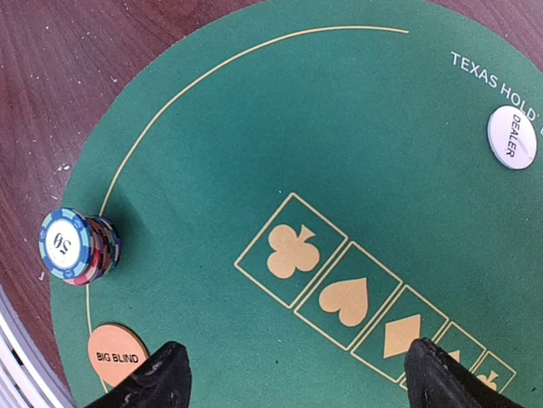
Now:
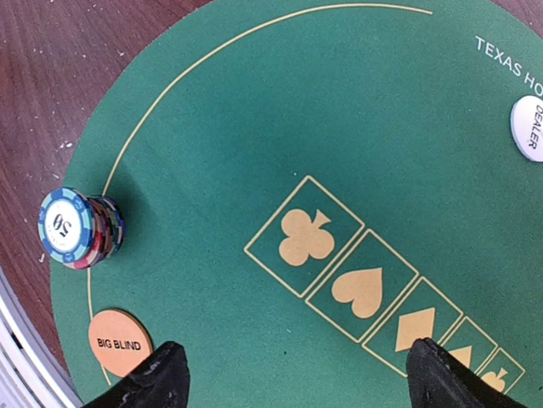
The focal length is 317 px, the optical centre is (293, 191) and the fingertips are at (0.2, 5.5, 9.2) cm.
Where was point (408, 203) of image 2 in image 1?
[389, 216]
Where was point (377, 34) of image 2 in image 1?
[354, 55]
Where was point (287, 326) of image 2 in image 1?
[278, 336]
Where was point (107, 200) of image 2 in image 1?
[104, 220]
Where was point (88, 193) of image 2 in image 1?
[86, 213]
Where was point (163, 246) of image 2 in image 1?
[157, 262]
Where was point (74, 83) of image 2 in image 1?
[70, 108]
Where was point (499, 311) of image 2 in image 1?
[485, 316]
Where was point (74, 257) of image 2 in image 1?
[74, 273]
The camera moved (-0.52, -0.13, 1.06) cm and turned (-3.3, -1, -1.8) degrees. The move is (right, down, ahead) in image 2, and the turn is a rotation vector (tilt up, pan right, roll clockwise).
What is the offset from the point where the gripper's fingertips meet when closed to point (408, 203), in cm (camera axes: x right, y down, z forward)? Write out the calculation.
In image 1: (389, 216)
Lens distortion: too large to triangulate
Depth ≈ 17.4 cm
Right of the camera ≈ 6.6 cm
Down from the camera ≈ 0.7 cm
From the fingertips = (right, down, depth) - fingertips = (6.6, 0.7, 17.4) - (0.2, 5.5, 9.2) = (6.4, -4.8, 8.2) cm
Would the fingertips close on that exact spot? no
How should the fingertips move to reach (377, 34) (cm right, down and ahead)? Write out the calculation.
In image 1: (354, 55)
Lens distortion: too large to triangulate
Depth ≈ 17.8 cm
Right of the camera ≈ 5.3 cm
Down from the camera ≈ -9.8 cm
From the fingertips = (right, down, depth) - fingertips = (5.3, -9.8, 17.8) - (0.2, 5.5, 9.2) = (5.1, -15.3, 8.6) cm
Would the fingertips close on that exact spot? no
